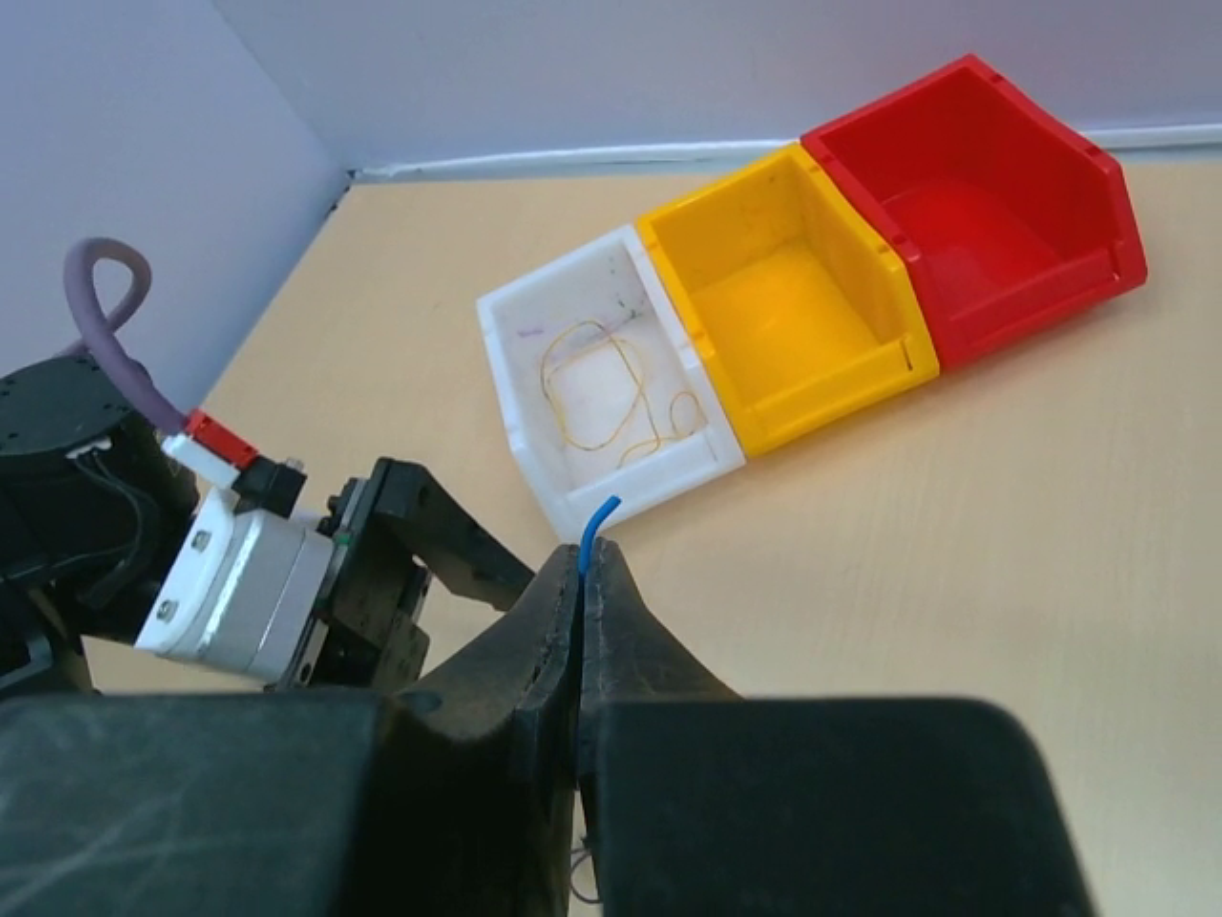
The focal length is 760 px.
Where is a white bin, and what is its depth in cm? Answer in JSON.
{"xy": [518, 344], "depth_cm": 53.5}
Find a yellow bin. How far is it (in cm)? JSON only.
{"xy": [783, 308], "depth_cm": 51.7}
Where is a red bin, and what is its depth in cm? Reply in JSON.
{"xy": [974, 201], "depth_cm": 50.5}
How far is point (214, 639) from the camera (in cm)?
19.1
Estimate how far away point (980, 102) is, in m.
0.47
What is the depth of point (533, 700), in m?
0.07
